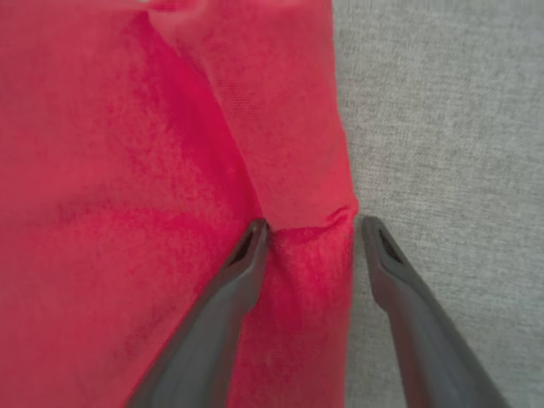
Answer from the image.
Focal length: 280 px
**I'd like to know the distance between the surface at (402, 247) and the garment at (112, 170). Use centimetres.**
11.4

**I'd like to know the distance between the surface at (374, 98) and the surface at (149, 240). Use centimetres.**
9.9

**I'd like to know the distance between the surface at (199, 256) and the surface at (538, 198). Use centimetres.**
12.0

**I'd like to know the distance between the surface at (345, 325) and the surface at (25, 73). Use centimetres.**
16.0

**The garment at (112, 170) nearer to the lens than the surface at (538, 198)?**
Nope.

**How far away from the viewer does the surface at (345, 325) sit (centimetres)?**
9.6

